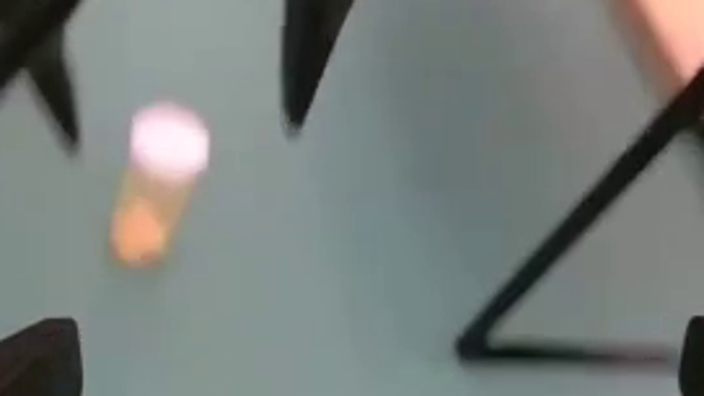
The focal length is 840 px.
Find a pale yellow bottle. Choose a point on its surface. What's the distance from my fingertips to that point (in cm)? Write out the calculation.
Where the fingertips would meet: at (380, 347), depth ≈ 10.9 cm
Pale yellow bottle: at (172, 135), depth ≈ 28.1 cm
Ahead = object depth − fingertip depth = 28.1 − 10.9 = 17.2 cm
Right of the fingertips ≈ -5.3 cm
Down from the fingertips ≈ -4.2 cm
Straight-line distance = √(ahead² + right² + down²) = √(17.2² + (-5.3)² + (-4.2)²) = 18.5 cm
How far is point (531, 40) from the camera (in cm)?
48.5
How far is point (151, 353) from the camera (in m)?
0.29
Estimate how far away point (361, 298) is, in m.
0.33
